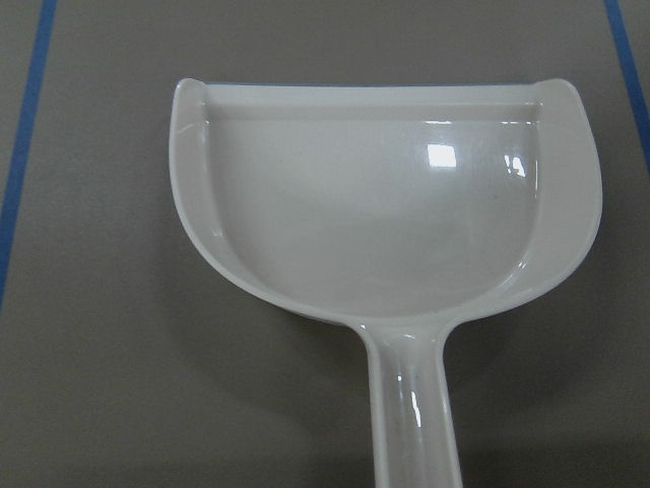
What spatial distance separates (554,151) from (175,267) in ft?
0.748

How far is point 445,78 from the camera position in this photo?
12.08 inches

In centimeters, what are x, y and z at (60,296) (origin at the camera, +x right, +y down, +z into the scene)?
(-14.7, 2.7, 26.2)

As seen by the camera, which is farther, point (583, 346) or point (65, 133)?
point (65, 133)

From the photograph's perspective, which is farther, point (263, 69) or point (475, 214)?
point (263, 69)

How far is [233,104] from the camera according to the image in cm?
28.6

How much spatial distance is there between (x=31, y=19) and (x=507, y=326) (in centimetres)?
36.5

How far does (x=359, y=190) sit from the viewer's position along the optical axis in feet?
0.892

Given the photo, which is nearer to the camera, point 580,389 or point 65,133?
point 580,389

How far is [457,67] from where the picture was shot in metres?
0.311

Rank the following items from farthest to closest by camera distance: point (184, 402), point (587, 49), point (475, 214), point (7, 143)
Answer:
1. point (587, 49)
2. point (7, 143)
3. point (475, 214)
4. point (184, 402)

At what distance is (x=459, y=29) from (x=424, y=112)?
3.17 inches

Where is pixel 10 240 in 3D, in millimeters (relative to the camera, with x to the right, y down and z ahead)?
(-182, -4, 272)

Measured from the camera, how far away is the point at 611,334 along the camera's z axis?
0.259 m

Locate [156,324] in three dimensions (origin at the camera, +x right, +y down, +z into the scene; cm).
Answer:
(-9.1, 4.2, 25.6)

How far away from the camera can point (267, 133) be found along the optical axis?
0.283 meters

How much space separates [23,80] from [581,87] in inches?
14.32

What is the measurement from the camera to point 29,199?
0.920 ft

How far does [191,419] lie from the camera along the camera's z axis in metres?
0.242

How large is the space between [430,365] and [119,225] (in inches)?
7.51

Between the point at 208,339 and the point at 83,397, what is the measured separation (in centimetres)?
6.9

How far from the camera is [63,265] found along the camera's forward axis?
267 mm

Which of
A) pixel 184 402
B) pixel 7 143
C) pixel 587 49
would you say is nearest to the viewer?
pixel 184 402
